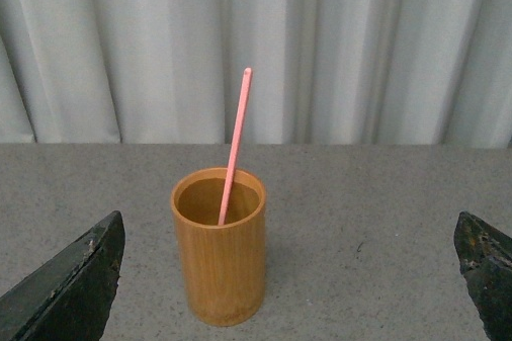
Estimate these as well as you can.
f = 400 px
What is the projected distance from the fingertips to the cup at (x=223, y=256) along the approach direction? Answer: 159 millimeters
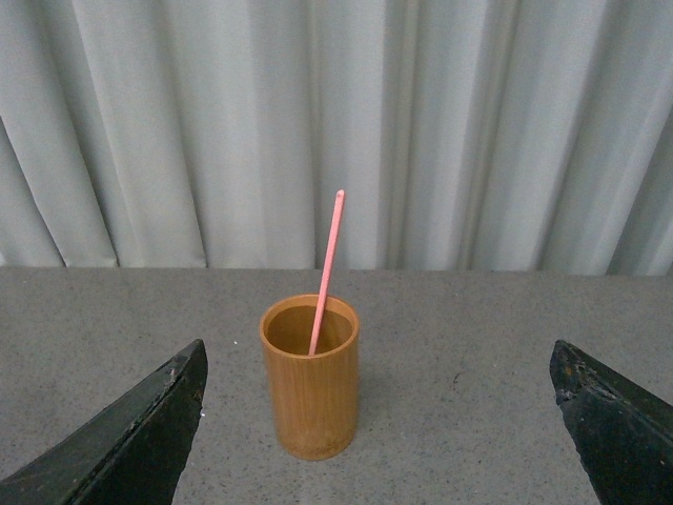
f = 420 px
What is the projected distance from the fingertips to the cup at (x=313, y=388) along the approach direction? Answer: 158 millimeters
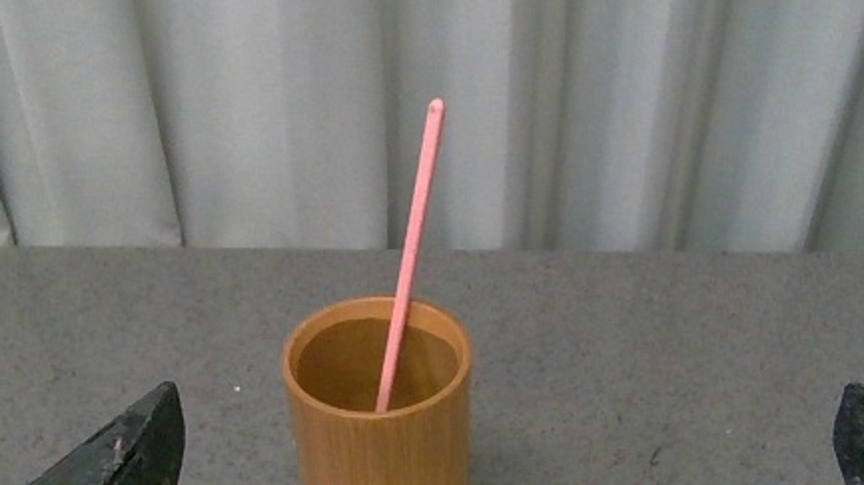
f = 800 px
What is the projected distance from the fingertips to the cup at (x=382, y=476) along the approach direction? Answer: 158 millimeters
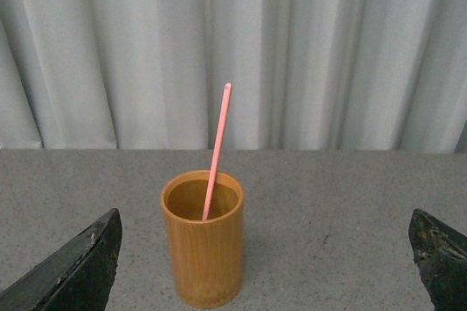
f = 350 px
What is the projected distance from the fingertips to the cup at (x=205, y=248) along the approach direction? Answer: 158 millimeters
